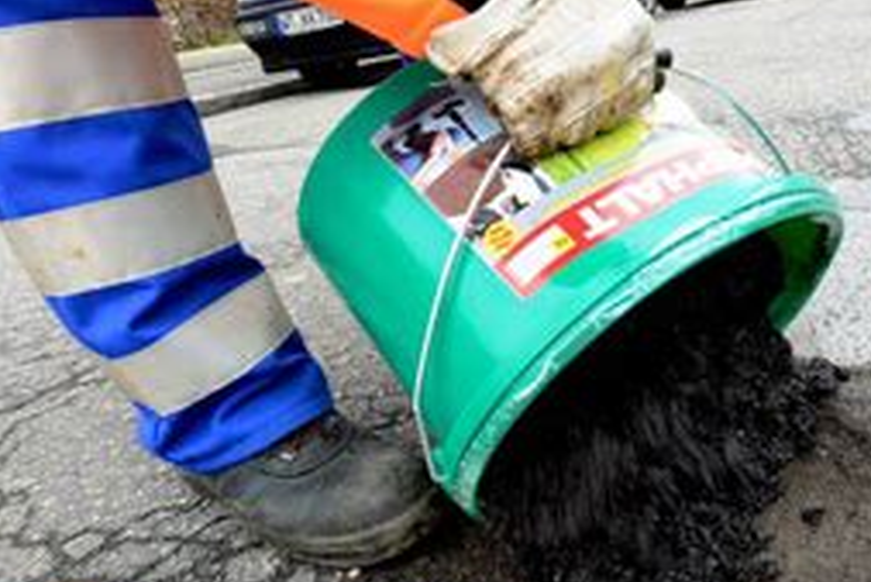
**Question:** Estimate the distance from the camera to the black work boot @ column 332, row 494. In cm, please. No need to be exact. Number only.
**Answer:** 70

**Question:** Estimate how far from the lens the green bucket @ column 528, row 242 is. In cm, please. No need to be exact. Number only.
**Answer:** 58

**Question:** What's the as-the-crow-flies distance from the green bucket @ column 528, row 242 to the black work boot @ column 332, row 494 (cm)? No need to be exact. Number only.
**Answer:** 23

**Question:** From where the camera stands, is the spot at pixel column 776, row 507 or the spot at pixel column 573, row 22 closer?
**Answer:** spot at pixel column 573, row 22

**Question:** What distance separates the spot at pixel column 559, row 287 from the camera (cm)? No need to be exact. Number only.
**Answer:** 56

